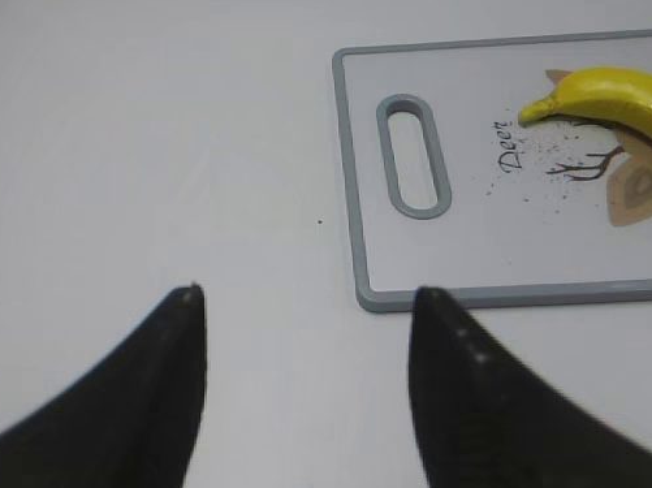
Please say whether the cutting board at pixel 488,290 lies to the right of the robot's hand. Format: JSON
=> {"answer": true}
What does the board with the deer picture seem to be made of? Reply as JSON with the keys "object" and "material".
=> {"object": "board", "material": "plastic"}
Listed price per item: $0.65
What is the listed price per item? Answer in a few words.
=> $0.65 per item
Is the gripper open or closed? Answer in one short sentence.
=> The gripper is open.
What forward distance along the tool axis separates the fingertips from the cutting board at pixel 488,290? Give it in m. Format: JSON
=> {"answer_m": 0.221}
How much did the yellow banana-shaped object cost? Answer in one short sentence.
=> I can't tell what it cost from the photo.
